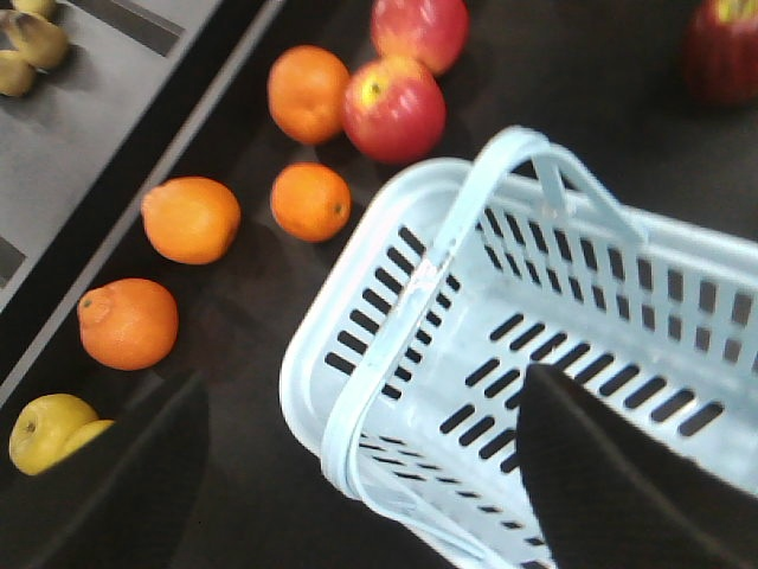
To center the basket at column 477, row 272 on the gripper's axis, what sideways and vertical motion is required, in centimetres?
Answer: It's 9.3 cm right and 10.6 cm down.
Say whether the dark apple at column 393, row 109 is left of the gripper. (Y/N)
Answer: N
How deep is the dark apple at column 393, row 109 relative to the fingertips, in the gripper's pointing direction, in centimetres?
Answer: 41.3 cm more.
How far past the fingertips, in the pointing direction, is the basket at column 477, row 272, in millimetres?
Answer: Still 324 mm.
